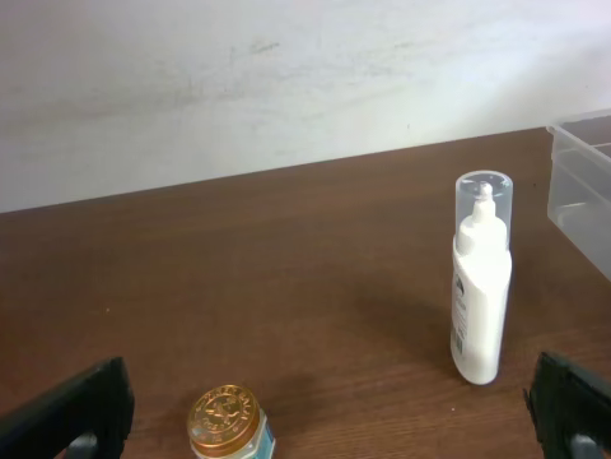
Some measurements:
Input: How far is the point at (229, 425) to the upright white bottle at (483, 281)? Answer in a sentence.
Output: The distance of the point at (229, 425) from the upright white bottle at (483, 281) is about 15.6 cm.
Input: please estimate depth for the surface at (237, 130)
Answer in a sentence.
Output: In this image, the depth of the surface at (237, 130) is roughly 60.5 cm.
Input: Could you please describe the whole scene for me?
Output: A dark brown tabletop stands against a pale, slightly scuffed wall, with a few items spread across it. A white capped bottle stands towards the right near a partly visible translucent bin, and a gold-lidded container is at the bottom, left of centre. The black tips of a gripper show at the lower left and lower right.
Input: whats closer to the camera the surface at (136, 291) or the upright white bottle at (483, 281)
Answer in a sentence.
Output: The nearer to the camera, of the surface at (136, 291) and the upright white bottle at (483, 281), is the upright white bottle at (483, 281).
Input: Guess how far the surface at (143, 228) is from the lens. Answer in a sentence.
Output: As far as I can tell, the surface at (143, 228) is 54.3 cm from the camera.
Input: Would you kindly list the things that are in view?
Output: In view are a white bottle with a clear cap, a small container with a gold-coloured lid, part of a clear plastic bin, a dark brown table, a pale wall and two black gripper fingers.
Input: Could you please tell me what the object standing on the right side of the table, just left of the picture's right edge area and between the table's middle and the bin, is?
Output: It is a white bottle with a pointed nozzle under a clear cap.
